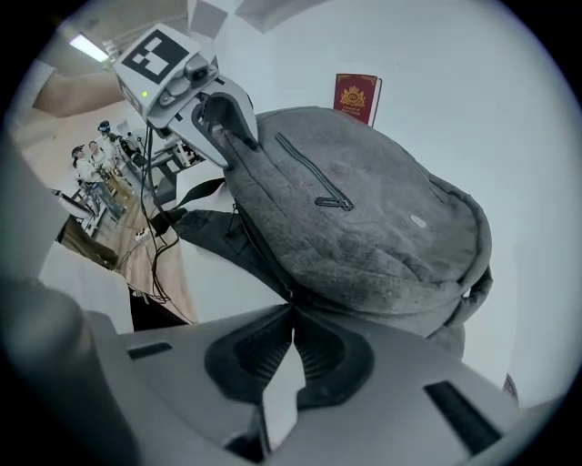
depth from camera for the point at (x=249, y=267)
142 mm, roughly.
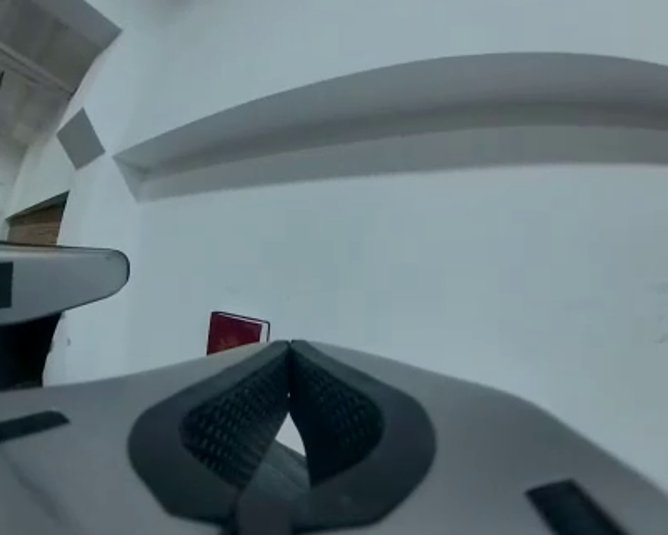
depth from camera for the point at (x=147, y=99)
648 mm, roughly.
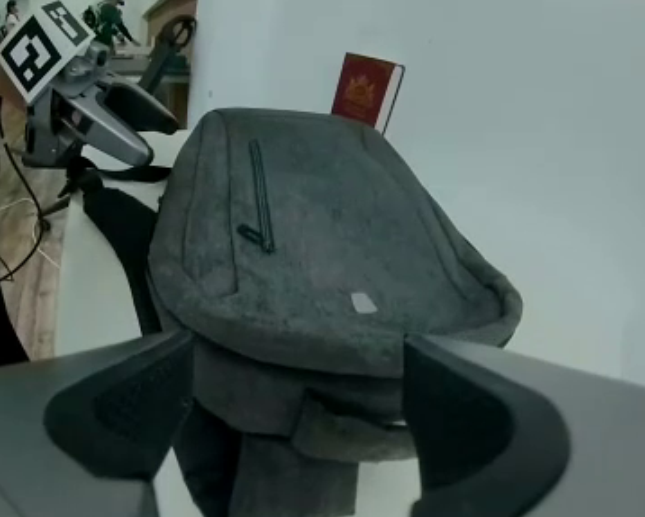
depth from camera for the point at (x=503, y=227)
457 mm, roughly.
